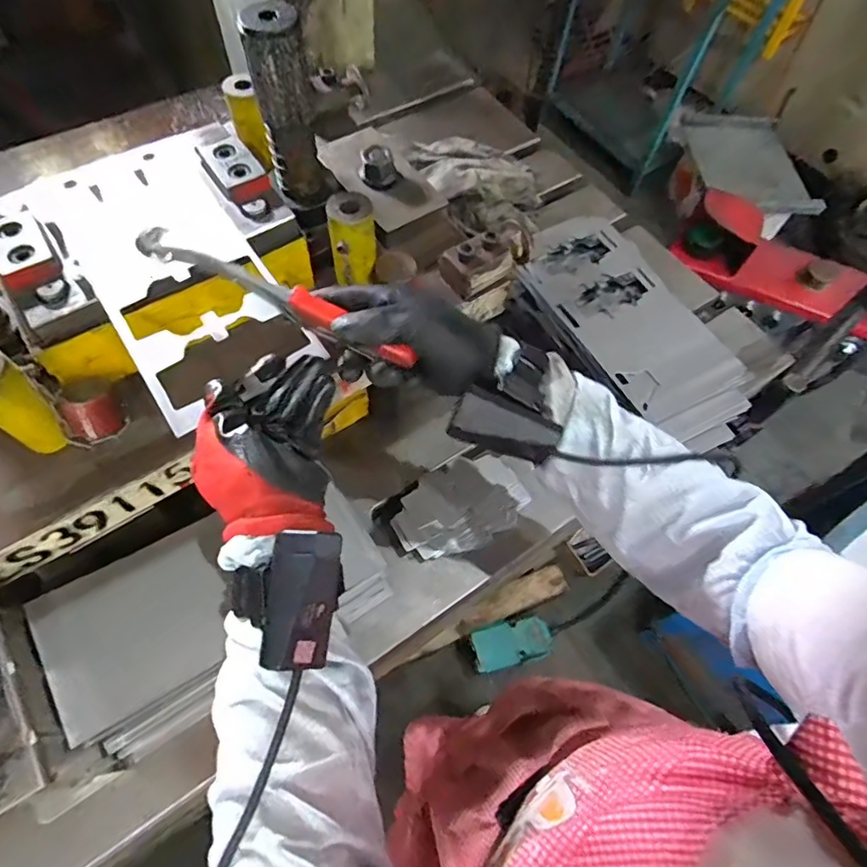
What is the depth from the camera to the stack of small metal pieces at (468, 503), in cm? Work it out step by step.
Edge pixels: (402, 549), (523, 488)
True size parallel to the image plane ~ 13.7 cm
Size in pixels = sqrt((523 - 402)**2 + (549 - 488)**2) = 136 px
Focal length ~ 540 px
Distance = focal length * true size / size in pixels = 540 * 13.7 / 136 = 54.4 cm
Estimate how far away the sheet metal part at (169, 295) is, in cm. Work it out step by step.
Edge pixels: (176, 135), (176, 436)
True size parallel to the image plane ~ 24.3 cm
Size in pixels = 436 - 135 = 301 px
Distance = focal length * true size / size in pixels = 540 * 24.3 / 301 = 43.6 cm
